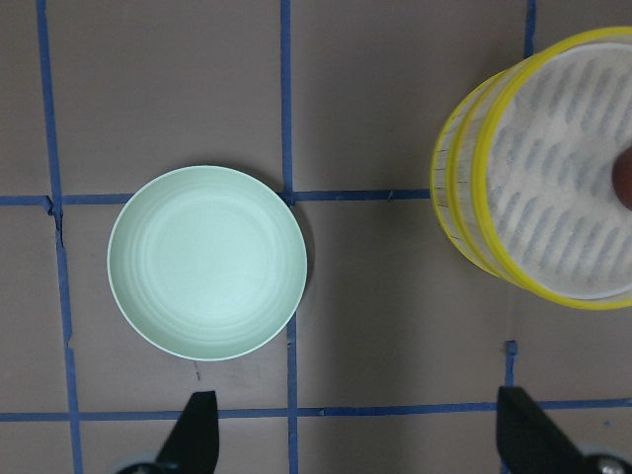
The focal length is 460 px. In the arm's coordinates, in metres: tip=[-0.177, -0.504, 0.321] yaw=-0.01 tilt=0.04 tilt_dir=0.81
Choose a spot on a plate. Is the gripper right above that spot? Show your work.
Plate: at (206, 263)
Where the gripper would land: (323, 267)
Gap right in the image ≈ -0.125 m
Gap up in the image ≈ 0.008 m
Image right, in the arm's axes = (cos(yaw), sin(yaw)) = (cos(-0.01), sin(-0.01)) = (1.000, -0.010)
Image up, in the arm's axes = (-sin(yaw), cos(yaw)) = (0.010, 1.000)
Move = gap right · image right + gap up · image up = -0.125 · (1.000, -0.010) + 0.008 · (0.010, 1.000) = (-0.125, 0.009) m
Goal = tip + move = (-0.177, -0.504) + (-0.125, 0.009) = (-0.302, -0.495) m
Distance to move = √((-0.125)² + 0.009²) = 0.125 m
Lined up (within 0.02 m)? 0.125 ≥ 0.02, so no
